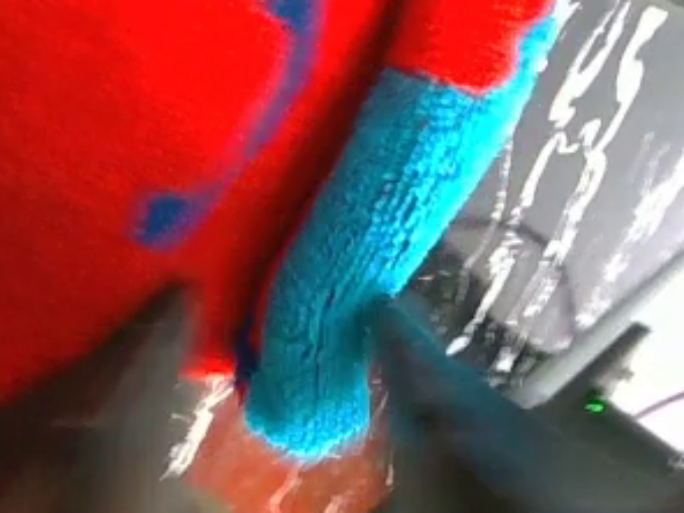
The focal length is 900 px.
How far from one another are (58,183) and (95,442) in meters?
0.041

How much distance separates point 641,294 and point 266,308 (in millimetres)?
462

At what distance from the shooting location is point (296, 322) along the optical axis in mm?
141

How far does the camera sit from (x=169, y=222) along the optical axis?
129 millimetres

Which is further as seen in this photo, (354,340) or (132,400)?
(354,340)

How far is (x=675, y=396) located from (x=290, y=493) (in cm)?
65.5

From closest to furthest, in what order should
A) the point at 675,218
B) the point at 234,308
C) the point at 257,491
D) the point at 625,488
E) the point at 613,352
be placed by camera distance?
the point at 625,488 → the point at 234,308 → the point at 257,491 → the point at 675,218 → the point at 613,352

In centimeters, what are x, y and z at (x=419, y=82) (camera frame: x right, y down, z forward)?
(1.1, -2.6, 13.4)

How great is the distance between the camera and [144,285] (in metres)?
0.134

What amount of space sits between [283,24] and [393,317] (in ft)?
0.144

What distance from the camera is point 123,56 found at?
0.343 feet

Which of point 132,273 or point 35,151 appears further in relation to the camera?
point 132,273

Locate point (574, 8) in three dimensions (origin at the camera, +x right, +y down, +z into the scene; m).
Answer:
(0.058, -0.062, 0.226)

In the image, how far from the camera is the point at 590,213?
35.6cm

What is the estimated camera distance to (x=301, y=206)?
0.145 metres

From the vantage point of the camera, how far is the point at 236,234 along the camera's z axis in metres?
0.139

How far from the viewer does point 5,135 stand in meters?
0.100

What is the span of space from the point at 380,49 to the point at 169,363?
2.23 inches

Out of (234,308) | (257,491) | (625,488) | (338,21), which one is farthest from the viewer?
(257,491)

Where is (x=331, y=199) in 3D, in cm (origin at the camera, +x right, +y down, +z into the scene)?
(-0.2, -0.9, 13.9)

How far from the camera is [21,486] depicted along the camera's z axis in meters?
0.064

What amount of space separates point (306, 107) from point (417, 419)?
57mm
